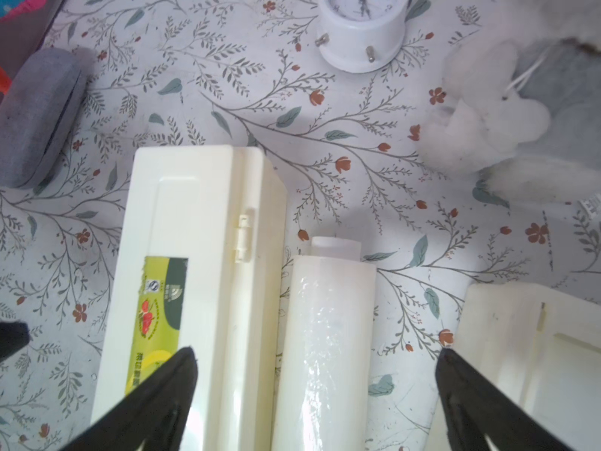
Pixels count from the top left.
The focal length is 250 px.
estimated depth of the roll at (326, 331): 172 mm
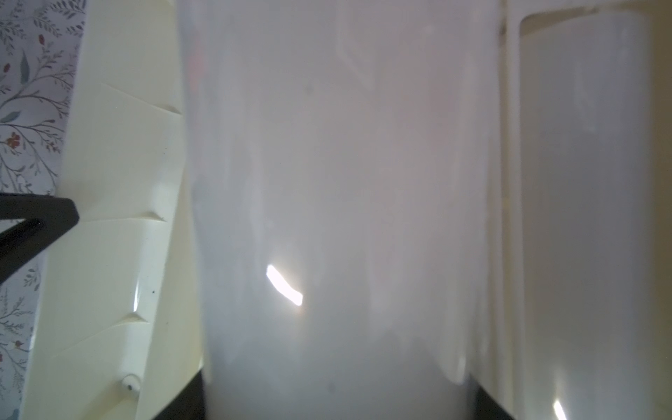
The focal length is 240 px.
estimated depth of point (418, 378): 71 mm
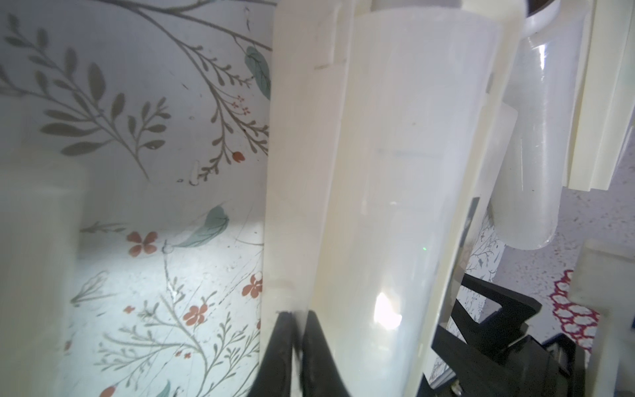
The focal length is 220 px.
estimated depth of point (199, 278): 120 mm
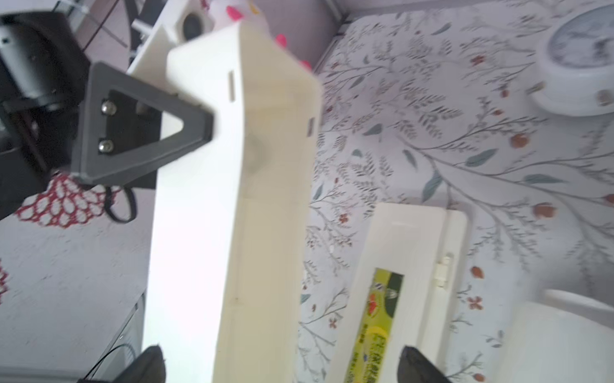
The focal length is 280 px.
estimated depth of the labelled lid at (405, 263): 281 mm
